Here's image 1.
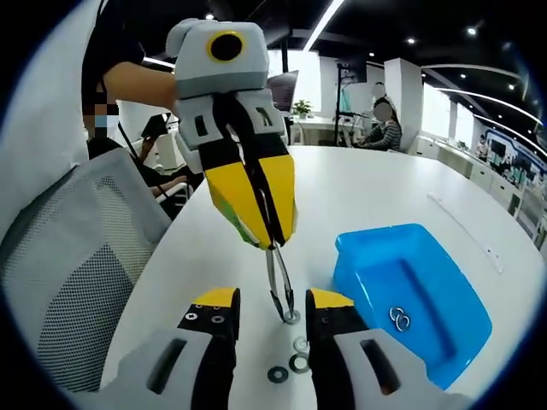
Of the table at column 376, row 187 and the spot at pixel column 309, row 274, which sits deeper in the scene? The table at column 376, row 187.
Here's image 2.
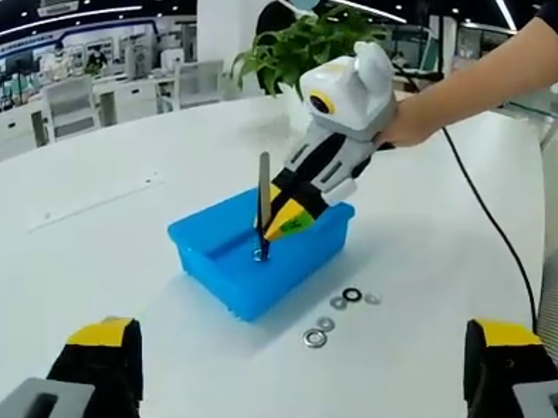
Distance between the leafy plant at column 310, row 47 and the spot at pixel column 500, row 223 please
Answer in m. 0.522 meters.
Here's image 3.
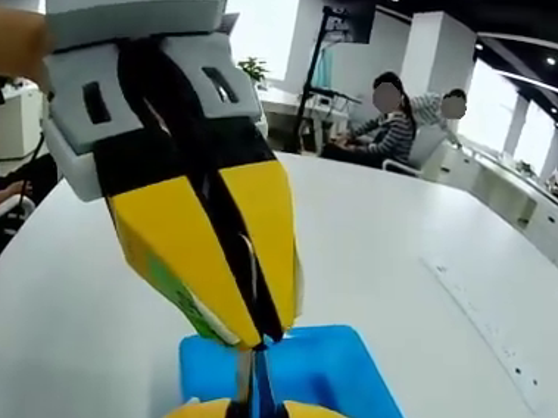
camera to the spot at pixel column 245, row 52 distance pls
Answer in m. 3.931 meters.
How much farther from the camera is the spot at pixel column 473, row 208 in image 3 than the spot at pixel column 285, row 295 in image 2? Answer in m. 0.558 meters.
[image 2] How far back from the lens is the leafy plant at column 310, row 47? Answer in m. 0.592 meters.
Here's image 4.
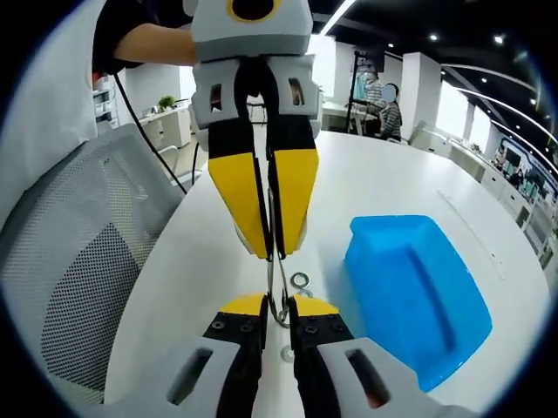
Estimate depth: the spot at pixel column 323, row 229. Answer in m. 0.231 meters.
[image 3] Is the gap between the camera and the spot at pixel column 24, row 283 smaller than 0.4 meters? Yes.
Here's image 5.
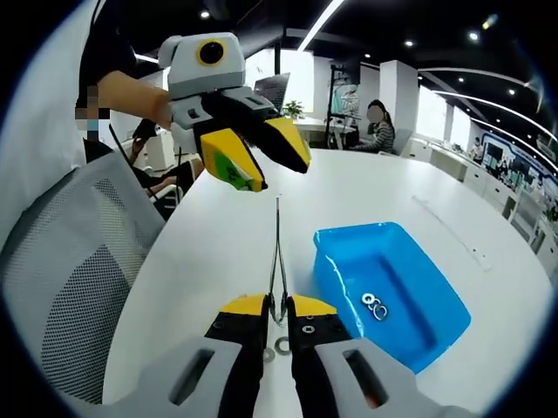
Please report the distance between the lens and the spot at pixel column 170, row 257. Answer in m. 0.214 meters.
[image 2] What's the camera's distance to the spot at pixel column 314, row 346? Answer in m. 0.227 meters.
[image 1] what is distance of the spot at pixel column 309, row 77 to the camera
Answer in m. 3.399 meters.
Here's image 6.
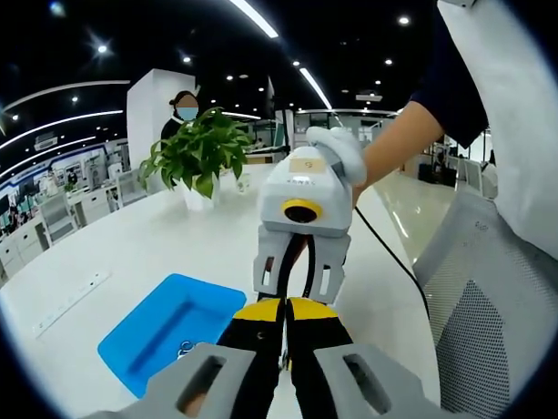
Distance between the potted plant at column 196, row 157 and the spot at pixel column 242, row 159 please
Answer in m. 0.190 meters.
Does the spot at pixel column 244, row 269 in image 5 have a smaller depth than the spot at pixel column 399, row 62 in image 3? Yes.
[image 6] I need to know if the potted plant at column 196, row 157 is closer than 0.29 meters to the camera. No.
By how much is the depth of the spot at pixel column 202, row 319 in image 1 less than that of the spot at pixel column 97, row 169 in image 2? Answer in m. 0.496 meters.
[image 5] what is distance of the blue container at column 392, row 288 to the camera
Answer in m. 0.177 meters.
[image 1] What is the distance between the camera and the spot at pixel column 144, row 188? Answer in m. 0.232 meters.
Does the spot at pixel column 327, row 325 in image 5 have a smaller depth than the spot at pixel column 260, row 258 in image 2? Yes.
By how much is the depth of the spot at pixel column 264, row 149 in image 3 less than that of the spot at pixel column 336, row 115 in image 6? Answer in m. 5.069 meters.
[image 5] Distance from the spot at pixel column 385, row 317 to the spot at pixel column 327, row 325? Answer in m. 0.128 meters.
